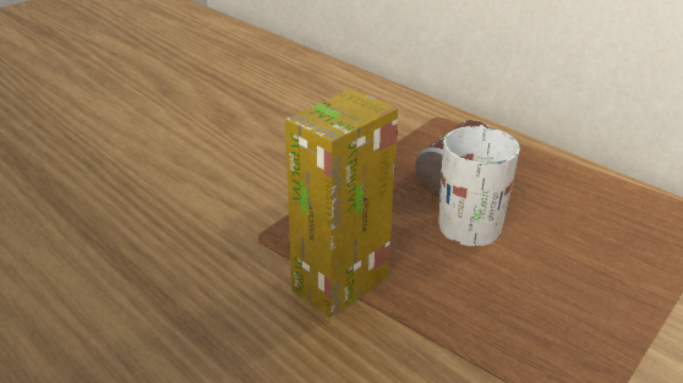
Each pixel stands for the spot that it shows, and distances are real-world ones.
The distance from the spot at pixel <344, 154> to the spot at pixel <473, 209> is 24.4 centimetres.
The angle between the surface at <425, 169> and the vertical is 0°.
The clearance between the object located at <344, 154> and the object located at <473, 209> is 10.7 centimetres.
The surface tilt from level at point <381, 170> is 90°.
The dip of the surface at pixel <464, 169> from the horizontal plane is 89°.
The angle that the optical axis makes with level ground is 34°.
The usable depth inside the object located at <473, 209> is 11.7 centimetres.
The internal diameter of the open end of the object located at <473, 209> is 8.4 centimetres.
